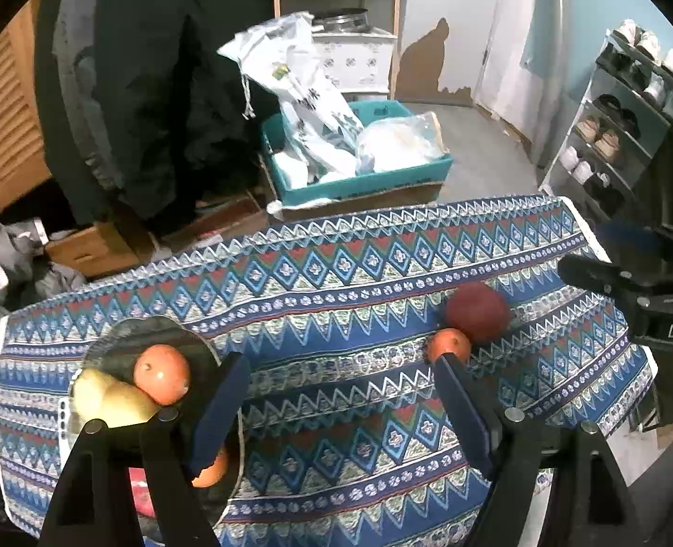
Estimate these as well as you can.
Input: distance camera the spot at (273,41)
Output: about 36.8 cm
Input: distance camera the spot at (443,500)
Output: about 19.7 cm
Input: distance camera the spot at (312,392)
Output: about 25.3 cm
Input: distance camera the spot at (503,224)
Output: about 39.8 cm
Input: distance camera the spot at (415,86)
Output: about 139.1 cm
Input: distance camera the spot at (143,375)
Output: about 22.5 cm
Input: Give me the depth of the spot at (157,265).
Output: about 33.4 cm
